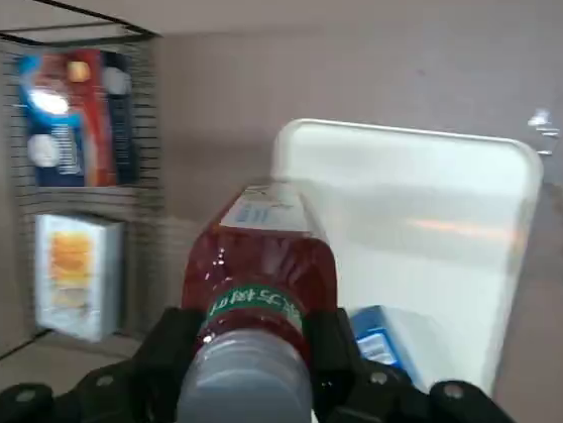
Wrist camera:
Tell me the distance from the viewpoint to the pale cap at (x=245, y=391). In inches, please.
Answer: 3.8 inches
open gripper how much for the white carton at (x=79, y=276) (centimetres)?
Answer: 11.5 centimetres
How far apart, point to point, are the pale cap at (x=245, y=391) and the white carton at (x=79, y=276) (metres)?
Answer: 0.473 metres
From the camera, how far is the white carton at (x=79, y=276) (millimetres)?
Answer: 496 millimetres
